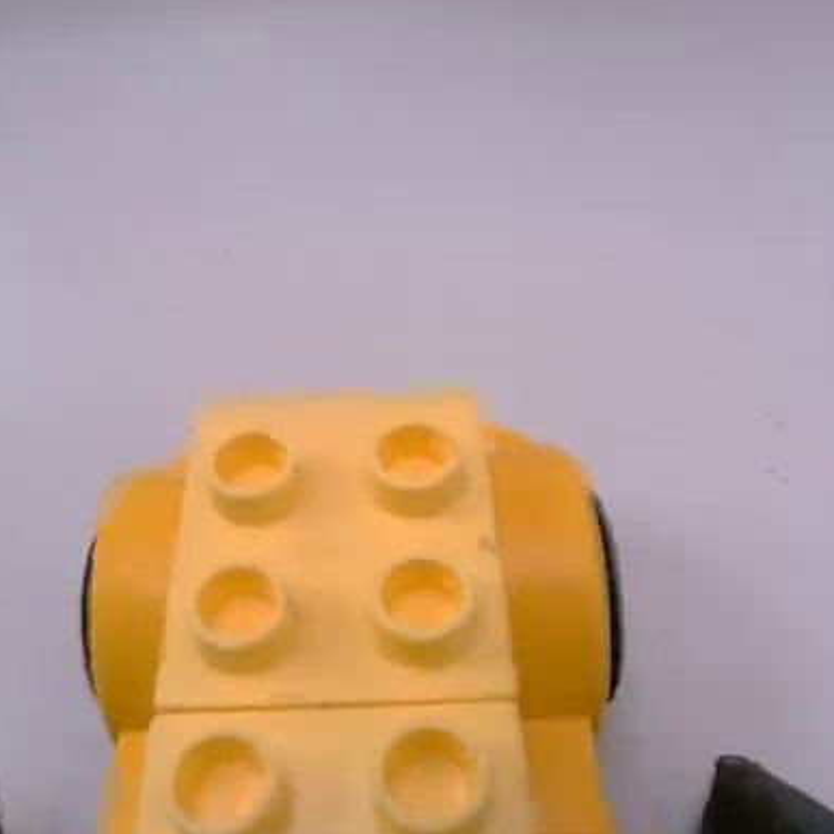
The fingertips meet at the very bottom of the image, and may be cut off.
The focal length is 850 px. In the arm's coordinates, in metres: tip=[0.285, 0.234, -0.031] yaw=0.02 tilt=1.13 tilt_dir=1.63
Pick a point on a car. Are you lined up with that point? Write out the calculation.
Car: at (333, 705)
Spot straight below the gripper: (347, 811)
Gap right in the image: about 0.001 m
Gap up in the image: about 0.000 m
Image right, in the arm's axes = (cos(yaw), sin(yaw)) = (cos(0.02), sin(0.02)) = (1.000, 0.020)
Image up, in the arm's axes = (-sin(yaw), cos(yaw)) = (-0.020, 1.000)
Move = gap right * image right + gap up * image up = 0.001 * (1.000, 0.020) + 0.000 * (-0.020, 1.000) = (0.001, 0.000) m
Target = tip + move = (0.285, 0.234) + (0.001, 0.000) = (0.286, 0.234) m
Length of the move = sqrt(0.001^2 + 0.000^2) = 0.001 m
Lined up (within 0.02 m)? 0.001 < 0.02, so yes
